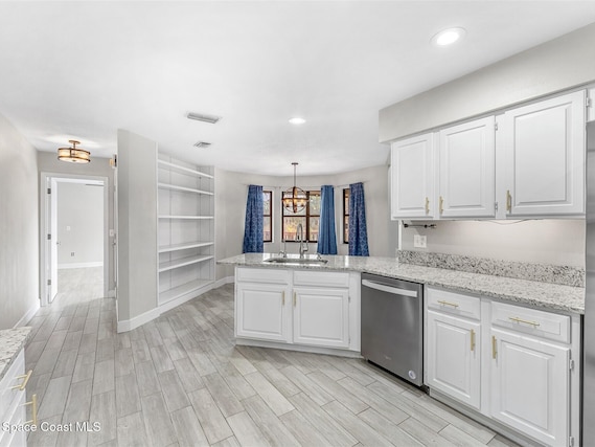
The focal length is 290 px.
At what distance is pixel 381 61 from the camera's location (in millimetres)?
2013

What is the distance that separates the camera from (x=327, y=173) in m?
6.59

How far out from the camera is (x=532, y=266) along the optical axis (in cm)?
214

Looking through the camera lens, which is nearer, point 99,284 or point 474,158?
point 474,158

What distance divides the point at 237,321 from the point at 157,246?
71.3 inches

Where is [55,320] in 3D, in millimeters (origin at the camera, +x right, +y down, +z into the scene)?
(-3333, 1341, 3906)

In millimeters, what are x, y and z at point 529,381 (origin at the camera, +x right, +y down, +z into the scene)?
(1357, 923, 1683)

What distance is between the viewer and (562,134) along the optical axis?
1.79m

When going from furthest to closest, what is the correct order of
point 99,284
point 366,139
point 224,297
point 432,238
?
point 99,284
point 224,297
point 366,139
point 432,238

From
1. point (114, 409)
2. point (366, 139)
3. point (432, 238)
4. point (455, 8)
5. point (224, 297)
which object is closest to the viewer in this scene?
point (455, 8)

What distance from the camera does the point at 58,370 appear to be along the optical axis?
261cm

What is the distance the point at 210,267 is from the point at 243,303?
2888 mm

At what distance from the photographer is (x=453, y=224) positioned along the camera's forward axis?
2.67 m

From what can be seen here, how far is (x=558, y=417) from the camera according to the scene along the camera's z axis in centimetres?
157

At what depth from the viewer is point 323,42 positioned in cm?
179

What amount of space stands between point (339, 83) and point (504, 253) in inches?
75.6

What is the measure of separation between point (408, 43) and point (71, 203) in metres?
9.43

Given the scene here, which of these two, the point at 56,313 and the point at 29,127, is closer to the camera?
the point at 29,127

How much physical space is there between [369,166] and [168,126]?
13.2ft

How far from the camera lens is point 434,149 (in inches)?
97.3

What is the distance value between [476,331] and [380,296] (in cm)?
78

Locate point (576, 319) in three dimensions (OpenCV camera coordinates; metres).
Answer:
(1.47, 0.51, 1.52)
